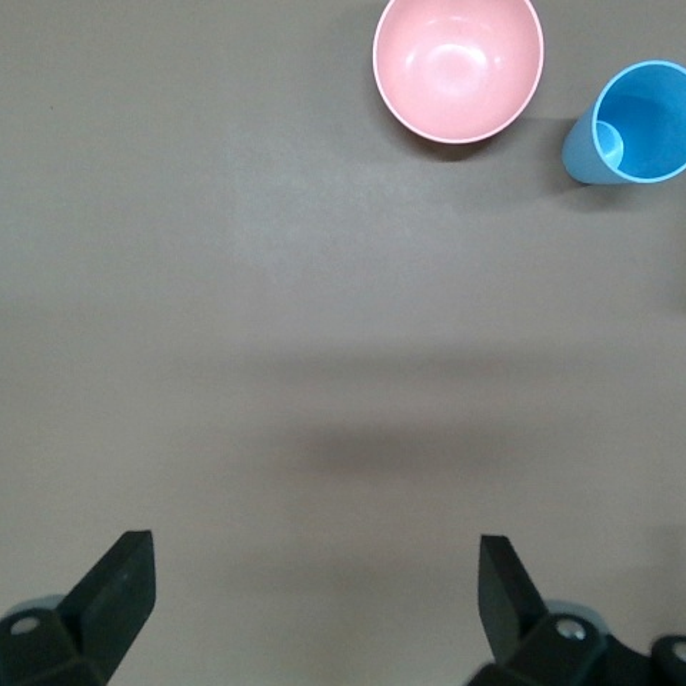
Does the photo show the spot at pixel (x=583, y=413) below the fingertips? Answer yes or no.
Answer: no
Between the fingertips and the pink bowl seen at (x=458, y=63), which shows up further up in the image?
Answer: the pink bowl seen at (x=458, y=63)
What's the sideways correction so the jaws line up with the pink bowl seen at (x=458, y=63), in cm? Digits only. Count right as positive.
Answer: +10.0
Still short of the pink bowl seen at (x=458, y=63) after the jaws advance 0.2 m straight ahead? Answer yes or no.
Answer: yes
